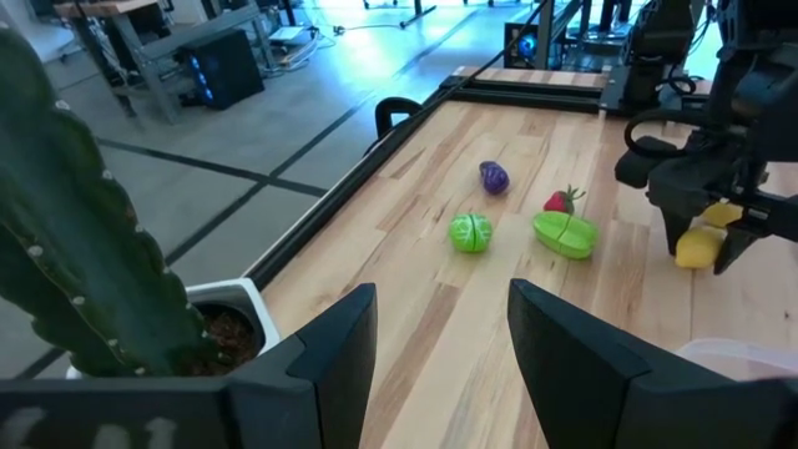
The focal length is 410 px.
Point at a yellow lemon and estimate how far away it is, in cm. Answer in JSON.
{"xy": [700, 243], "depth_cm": 40.6}
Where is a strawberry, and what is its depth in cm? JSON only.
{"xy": [561, 201], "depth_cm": 51.3}
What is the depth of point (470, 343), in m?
0.40
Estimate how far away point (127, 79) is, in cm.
336.6
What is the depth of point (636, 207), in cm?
52.3
